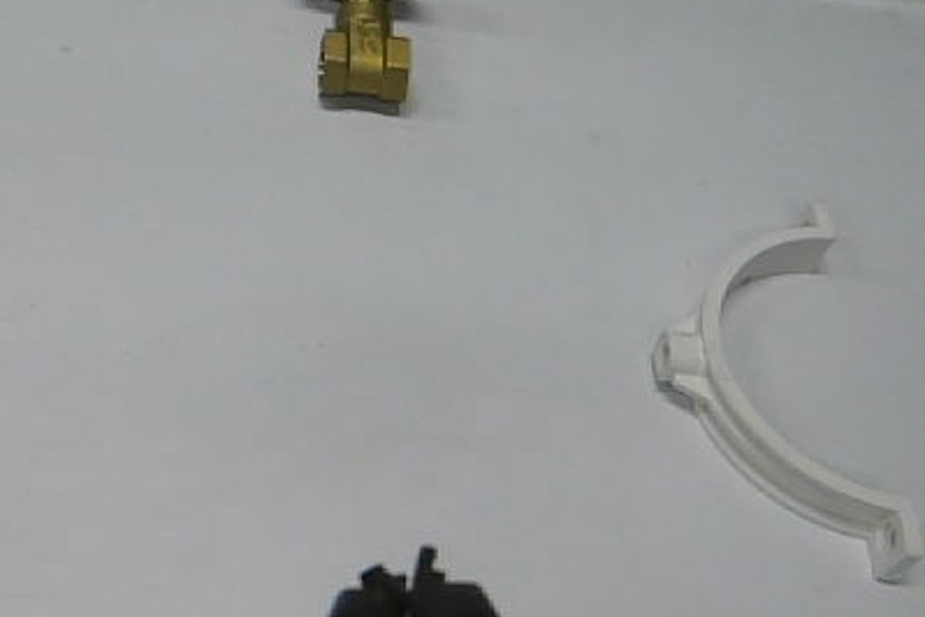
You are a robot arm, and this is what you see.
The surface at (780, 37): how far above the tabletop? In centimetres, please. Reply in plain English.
Its height is 0.0 cm.
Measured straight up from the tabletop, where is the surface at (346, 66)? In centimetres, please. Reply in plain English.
It's 1.8 cm up.
